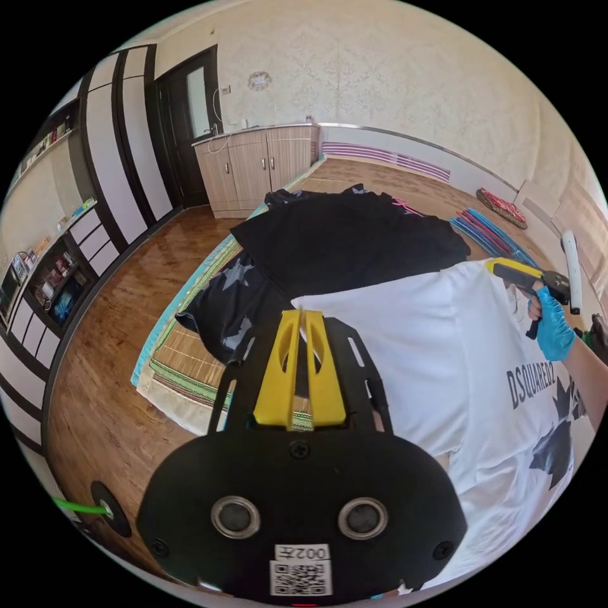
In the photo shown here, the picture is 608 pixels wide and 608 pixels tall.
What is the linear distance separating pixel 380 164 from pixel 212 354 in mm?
2002

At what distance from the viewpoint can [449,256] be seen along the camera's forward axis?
1.089 ft

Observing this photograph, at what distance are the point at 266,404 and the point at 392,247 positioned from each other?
38.1 cm

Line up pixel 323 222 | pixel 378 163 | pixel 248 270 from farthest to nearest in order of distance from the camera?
pixel 378 163, pixel 323 222, pixel 248 270

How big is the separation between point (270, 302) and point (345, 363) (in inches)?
8.33

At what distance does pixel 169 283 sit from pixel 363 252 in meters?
1.463

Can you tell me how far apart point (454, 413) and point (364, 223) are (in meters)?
0.438

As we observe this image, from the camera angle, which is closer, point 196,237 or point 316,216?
point 316,216

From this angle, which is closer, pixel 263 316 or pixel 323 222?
pixel 263 316

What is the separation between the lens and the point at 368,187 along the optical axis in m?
0.754

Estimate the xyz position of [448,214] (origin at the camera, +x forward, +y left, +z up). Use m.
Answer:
(0.618, -0.669, 0.450)

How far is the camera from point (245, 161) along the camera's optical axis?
122.8 cm

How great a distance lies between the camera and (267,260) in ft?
1.105

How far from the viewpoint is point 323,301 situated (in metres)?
0.274

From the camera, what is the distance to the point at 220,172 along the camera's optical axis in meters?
1.326

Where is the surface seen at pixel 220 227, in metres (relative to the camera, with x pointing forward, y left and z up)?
(1.625, 0.907, 0.854)

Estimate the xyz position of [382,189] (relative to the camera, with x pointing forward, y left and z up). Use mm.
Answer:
(755, -390, 623)

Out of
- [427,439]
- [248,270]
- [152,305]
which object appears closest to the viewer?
[427,439]

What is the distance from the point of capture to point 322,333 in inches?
3.93

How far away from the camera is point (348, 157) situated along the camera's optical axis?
133.1 centimetres

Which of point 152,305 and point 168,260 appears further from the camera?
point 168,260

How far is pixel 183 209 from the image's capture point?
7.030ft

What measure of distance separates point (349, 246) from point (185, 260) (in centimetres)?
154.2
